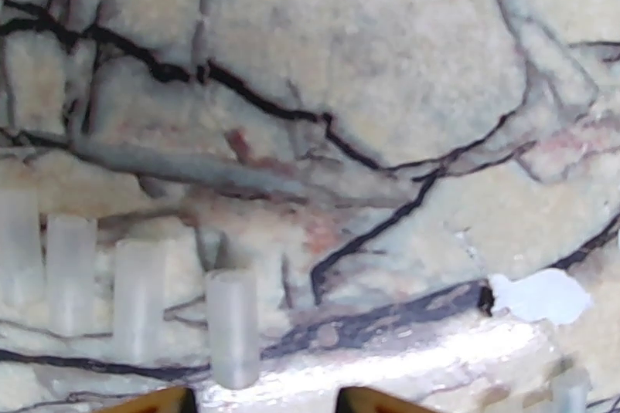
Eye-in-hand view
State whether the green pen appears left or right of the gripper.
Right.
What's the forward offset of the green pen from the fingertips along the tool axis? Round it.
Approx. 0.03m.
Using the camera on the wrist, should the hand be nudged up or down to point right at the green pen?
Down.
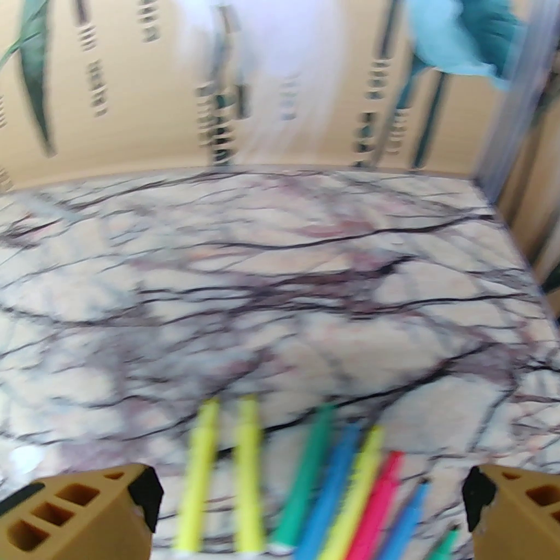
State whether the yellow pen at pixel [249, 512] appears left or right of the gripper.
Left.
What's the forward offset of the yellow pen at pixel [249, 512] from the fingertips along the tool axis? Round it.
Approx. 0.05m.
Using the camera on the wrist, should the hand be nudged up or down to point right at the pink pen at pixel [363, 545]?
Down.
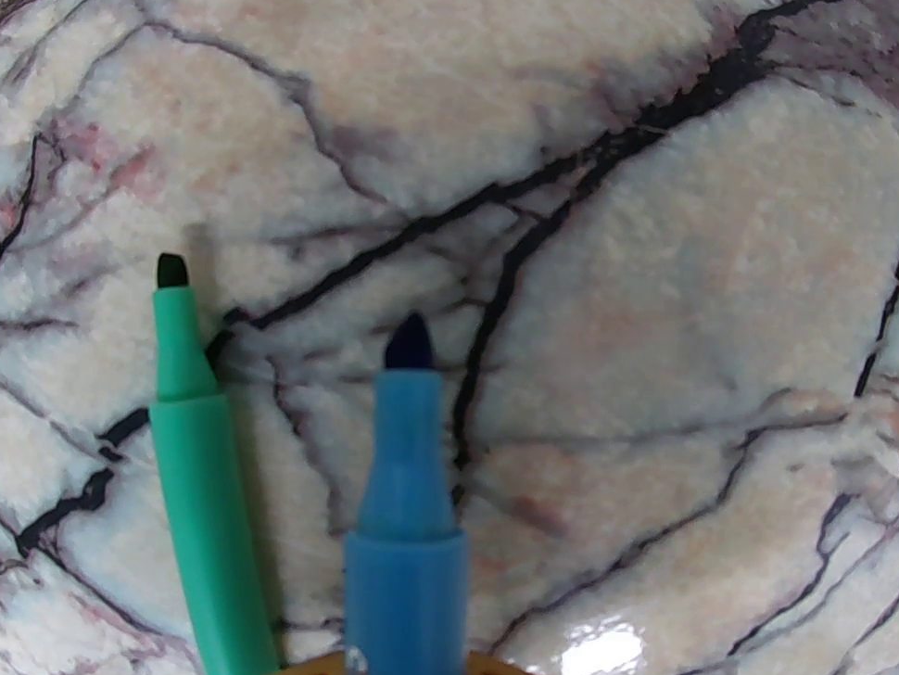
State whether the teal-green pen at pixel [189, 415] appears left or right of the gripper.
Left.
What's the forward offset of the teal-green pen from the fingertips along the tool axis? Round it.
Approx. 0.02m.
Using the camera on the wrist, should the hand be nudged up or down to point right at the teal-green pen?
Up.
